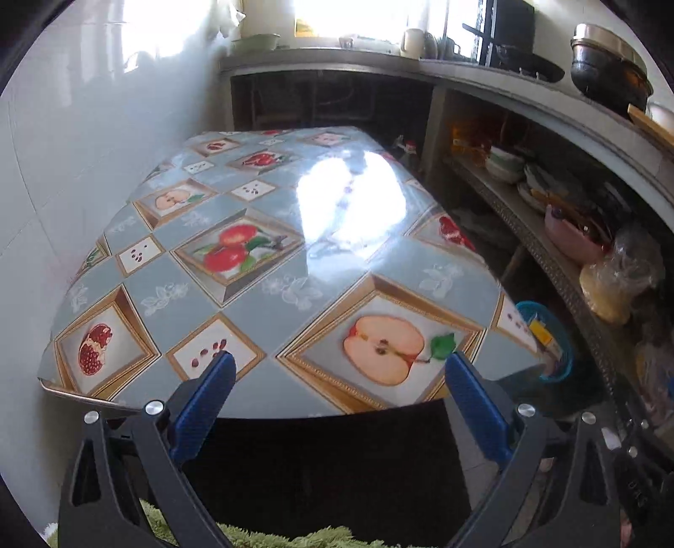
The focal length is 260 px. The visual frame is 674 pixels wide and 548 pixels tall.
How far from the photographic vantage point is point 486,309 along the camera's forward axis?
9.08 inches

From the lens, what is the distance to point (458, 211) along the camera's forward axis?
1.23m

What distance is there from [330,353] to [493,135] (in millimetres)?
1282

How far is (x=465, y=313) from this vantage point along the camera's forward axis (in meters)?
0.23

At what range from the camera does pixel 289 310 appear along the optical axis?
230mm

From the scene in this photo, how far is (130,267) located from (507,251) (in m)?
1.36

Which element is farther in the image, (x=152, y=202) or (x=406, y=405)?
(x=152, y=202)

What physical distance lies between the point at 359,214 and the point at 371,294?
0.14 metres

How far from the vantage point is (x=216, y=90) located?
82.2 centimetres

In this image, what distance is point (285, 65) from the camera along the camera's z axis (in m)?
0.86

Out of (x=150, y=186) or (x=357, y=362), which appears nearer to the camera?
(x=357, y=362)

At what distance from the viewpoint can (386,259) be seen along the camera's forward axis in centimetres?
28.4

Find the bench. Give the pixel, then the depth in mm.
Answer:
[260,270], 263 mm

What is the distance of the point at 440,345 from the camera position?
0.21m

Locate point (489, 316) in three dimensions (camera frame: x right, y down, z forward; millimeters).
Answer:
(151, 31, 225)

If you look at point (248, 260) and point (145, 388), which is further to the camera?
point (248, 260)

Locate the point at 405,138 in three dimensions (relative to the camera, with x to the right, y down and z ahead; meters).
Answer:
(0.375, -0.796, 1.219)

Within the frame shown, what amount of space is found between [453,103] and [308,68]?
67.3 cm
